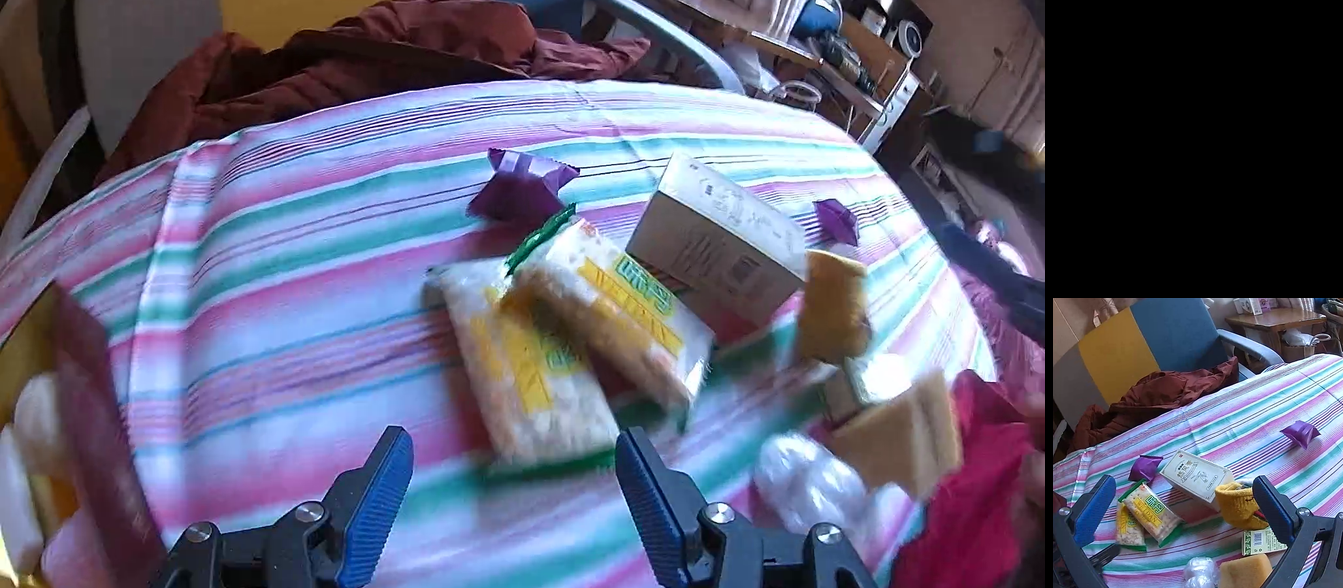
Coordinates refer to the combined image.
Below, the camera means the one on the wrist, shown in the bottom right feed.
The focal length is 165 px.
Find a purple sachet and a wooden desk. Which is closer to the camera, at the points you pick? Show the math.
Purple sachet: at (1144, 467), depth ~ 29.1 cm
Wooden desk: at (1275, 318), depth ~ 65.6 cm
Comparison: 29.1 < 65.6
Closer to the camera: purple sachet
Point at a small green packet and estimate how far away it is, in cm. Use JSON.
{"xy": [1262, 539], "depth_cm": 13.8}
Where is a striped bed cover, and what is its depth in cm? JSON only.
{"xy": [1291, 414], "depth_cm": 27.4}
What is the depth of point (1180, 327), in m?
0.748
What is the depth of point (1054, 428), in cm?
125.9
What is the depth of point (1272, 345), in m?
0.674
